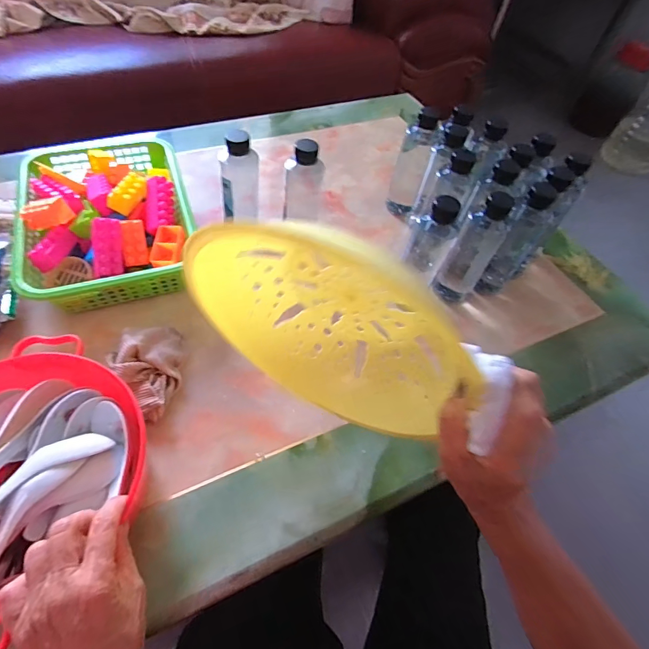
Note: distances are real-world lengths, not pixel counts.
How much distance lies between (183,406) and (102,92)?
1.063m

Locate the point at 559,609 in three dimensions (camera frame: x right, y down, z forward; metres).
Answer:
(0.166, 0.202, 0.304)

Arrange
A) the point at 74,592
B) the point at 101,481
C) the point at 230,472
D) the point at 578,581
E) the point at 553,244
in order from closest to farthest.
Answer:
the point at 74,592 < the point at 578,581 < the point at 101,481 < the point at 230,472 < the point at 553,244

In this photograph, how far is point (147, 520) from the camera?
1.324ft

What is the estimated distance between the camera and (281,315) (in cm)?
41.5

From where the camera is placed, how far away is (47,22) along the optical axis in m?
1.100

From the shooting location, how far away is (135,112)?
114.9cm

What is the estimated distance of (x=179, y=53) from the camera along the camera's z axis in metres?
1.102

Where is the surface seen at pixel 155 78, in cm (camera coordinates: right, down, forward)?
(-48.7, -71.0, 110.4)

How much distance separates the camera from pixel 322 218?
68.2 cm

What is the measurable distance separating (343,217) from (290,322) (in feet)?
1.086

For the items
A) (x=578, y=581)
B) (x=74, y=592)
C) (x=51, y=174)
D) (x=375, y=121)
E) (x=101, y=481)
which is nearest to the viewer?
(x=74, y=592)

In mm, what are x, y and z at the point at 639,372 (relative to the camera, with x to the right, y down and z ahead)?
(430, 64, 576)

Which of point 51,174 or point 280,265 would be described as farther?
point 51,174

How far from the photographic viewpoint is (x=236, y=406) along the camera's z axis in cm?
48.2

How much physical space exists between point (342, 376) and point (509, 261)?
33.2cm

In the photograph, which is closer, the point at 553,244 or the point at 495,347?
the point at 495,347

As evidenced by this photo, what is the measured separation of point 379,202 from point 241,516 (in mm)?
547

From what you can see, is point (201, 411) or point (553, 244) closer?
point (201, 411)

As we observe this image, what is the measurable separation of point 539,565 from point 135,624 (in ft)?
0.954

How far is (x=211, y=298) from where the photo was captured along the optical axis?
1.220 ft

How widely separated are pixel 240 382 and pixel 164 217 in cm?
25.5

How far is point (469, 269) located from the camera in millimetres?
581
